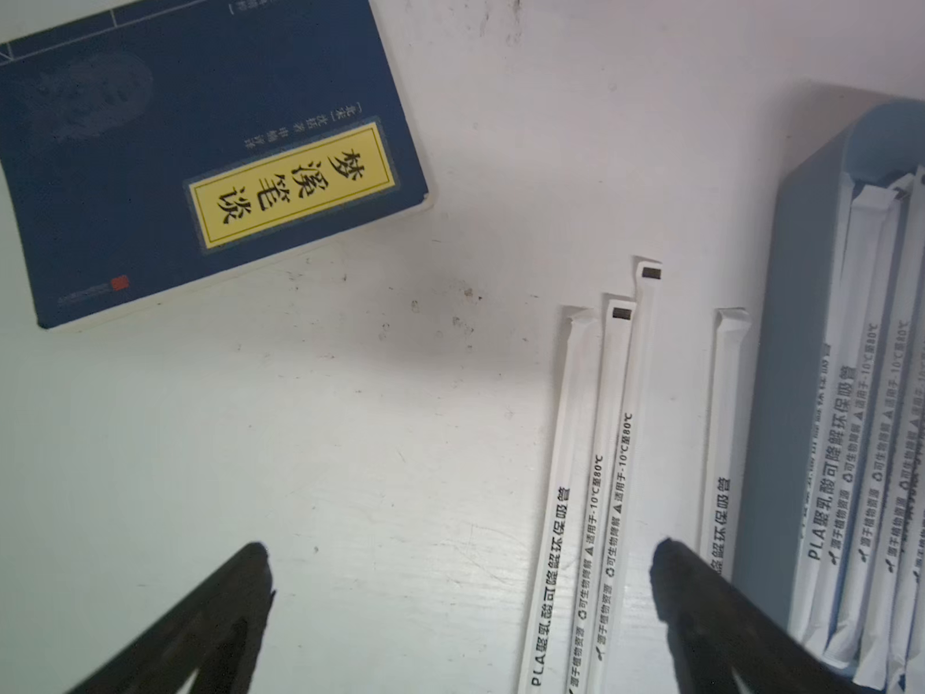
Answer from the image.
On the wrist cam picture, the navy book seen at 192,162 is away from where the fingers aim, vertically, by 7.6 cm up.
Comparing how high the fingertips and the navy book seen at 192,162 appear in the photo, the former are lower.
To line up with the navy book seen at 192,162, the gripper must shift left.
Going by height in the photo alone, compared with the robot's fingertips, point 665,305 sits higher.
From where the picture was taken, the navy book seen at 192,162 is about 18.1 cm away.
